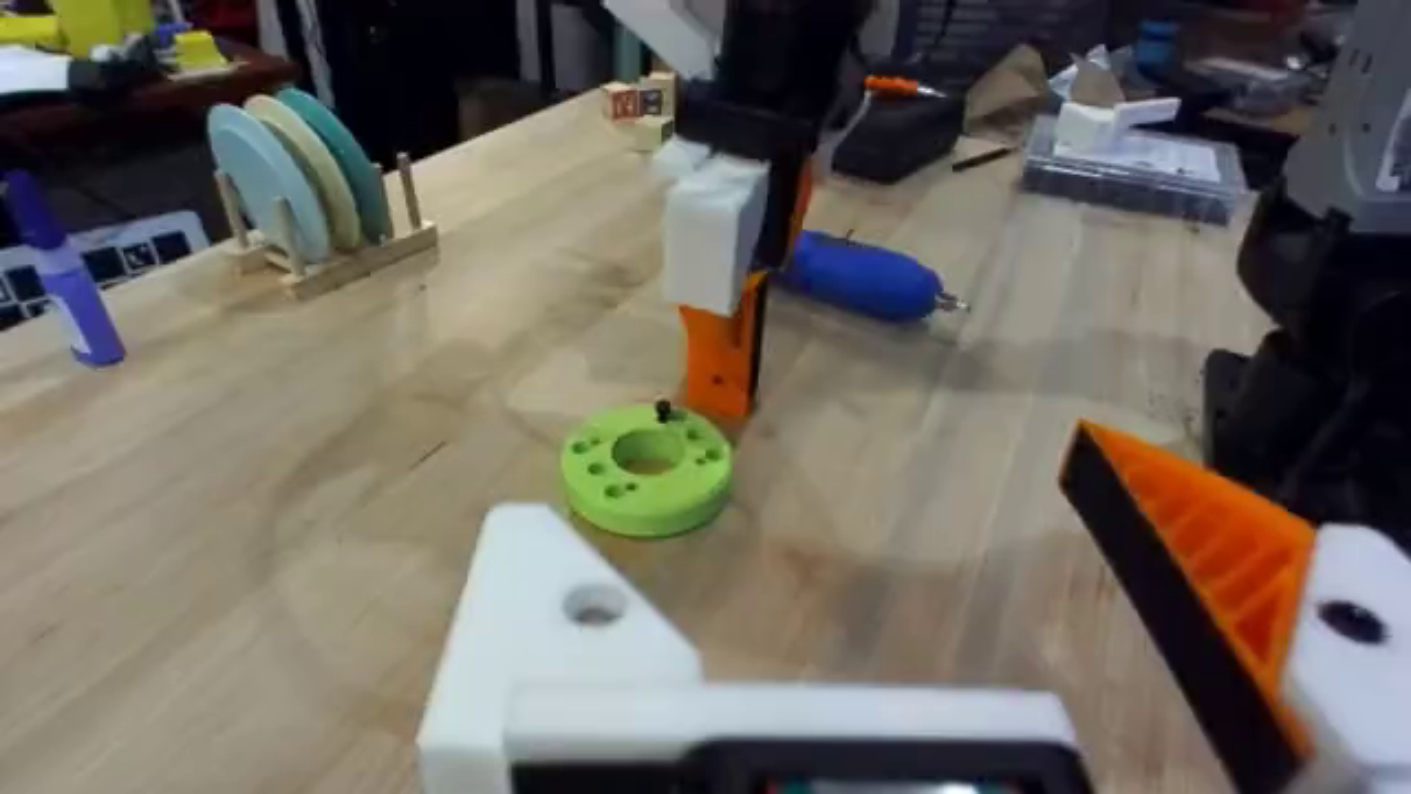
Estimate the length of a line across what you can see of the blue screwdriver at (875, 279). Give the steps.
Actual span ≈ 4.6 cm
Opposite edges: (865, 313), (884, 250)
Span in pixels = √((884 − 865)² + (313 − 250)²) = 66 px
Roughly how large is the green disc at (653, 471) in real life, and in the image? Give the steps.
Actual span ≈ 8.4 cm
Opposite edges: (563, 471), (730, 471)
Span in pixels = 730 − 563 = 167 px
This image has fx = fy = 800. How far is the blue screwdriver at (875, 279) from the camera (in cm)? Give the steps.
Distance from the camera = focal length × actual span ÷ span in pixels = 800 × 4.6 ÷ 66 = 55.8 cm
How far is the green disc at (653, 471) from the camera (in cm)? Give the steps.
Distance from the camera = focal length × actual span ÷ span in pixels = 800 × 8.4 ÷ 167 = 40.2 cm
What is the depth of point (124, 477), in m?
0.41
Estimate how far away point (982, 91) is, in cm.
152.9
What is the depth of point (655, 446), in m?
0.43
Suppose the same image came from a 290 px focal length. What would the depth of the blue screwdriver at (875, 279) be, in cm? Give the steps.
Distance from the camera = focal length × actual span ÷ span in pixels = 290 × 4.6 ÷ 66 = 20.2 cm
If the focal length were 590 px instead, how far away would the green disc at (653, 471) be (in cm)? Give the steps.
Distance from the camera = focal length × actual span ÷ span in pixels = 590 × 8.4 ÷ 167 = 29.7 cm
